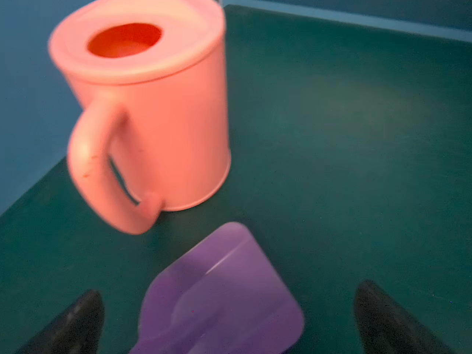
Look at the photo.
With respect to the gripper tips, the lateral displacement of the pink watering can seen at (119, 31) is 5.8 centimetres left.
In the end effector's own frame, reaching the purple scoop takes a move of 0.1 centimetres left, 5.0 centimetres down and 2.9 centimetres forward.
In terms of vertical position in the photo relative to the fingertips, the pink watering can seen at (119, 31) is further up.
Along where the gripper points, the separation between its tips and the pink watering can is 9.5 centimetres.
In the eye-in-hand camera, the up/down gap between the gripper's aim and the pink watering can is 8.1 centimetres up.
